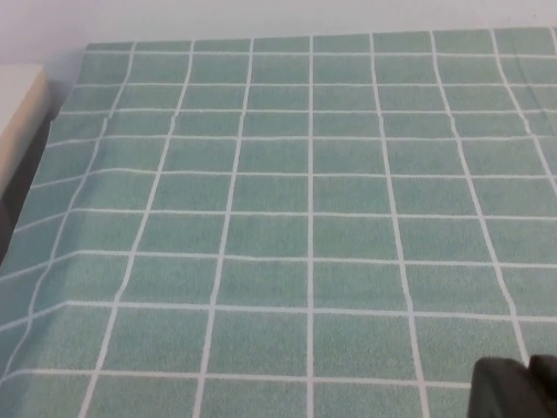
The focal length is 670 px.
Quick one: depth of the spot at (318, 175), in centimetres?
41.9 cm from the camera.

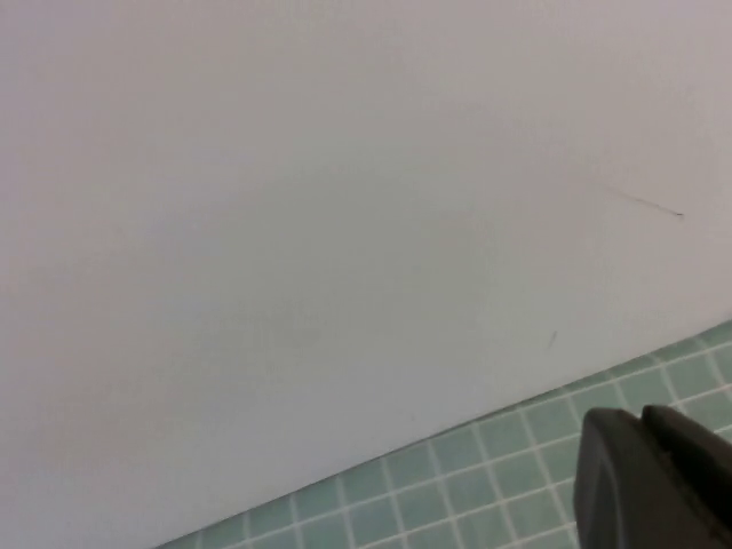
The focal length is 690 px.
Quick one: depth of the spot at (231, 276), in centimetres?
47.7 cm from the camera.

